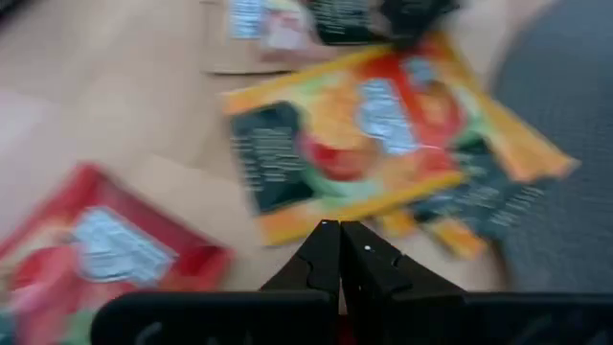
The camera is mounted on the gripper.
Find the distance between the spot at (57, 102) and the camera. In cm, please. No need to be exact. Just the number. 12
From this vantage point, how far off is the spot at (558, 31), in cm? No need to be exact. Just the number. 18
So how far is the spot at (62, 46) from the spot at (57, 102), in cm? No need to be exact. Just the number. 3
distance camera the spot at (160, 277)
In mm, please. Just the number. 97
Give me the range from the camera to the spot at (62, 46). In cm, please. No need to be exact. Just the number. 14
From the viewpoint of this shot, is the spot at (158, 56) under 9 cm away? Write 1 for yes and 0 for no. 0
